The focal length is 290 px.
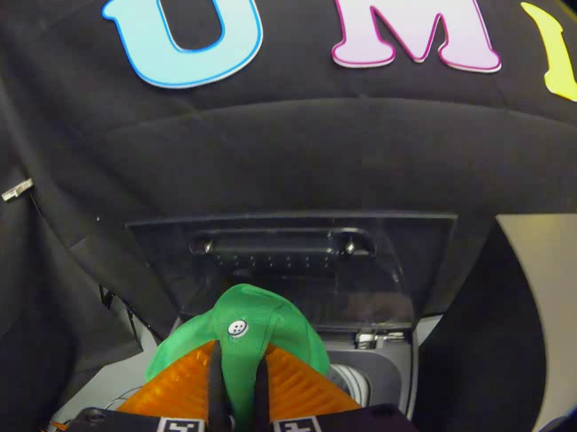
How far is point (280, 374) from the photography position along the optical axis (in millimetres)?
102

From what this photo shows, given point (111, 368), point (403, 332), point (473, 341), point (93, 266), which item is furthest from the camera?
point (111, 368)

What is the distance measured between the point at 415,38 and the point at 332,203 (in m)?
0.440

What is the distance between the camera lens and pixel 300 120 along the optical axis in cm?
52.1

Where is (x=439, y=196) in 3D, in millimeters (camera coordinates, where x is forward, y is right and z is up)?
(590, 342, 52)

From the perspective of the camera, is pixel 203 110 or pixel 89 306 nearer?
pixel 203 110

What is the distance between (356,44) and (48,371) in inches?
58.94

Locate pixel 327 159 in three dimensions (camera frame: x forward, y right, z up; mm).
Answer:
(567, 81, 129)

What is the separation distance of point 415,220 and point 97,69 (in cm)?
66.6

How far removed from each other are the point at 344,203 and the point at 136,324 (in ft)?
3.749

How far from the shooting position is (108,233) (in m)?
0.784

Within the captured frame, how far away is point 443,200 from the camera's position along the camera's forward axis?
59.6 centimetres

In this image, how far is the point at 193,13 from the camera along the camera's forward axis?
384 millimetres

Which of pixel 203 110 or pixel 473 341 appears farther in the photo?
pixel 203 110

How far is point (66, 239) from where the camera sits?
2.435 ft

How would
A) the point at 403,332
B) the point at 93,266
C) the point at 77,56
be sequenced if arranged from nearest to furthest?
the point at 403,332, the point at 77,56, the point at 93,266

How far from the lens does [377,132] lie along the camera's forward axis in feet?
1.708

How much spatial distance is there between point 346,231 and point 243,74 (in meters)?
0.394

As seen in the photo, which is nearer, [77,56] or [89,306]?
[77,56]

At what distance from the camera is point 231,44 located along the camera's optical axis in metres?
0.429

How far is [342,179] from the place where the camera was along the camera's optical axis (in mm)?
593

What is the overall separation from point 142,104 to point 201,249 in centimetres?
42.5

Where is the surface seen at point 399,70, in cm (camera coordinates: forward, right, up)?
(43.9, 21.4, 30.2)
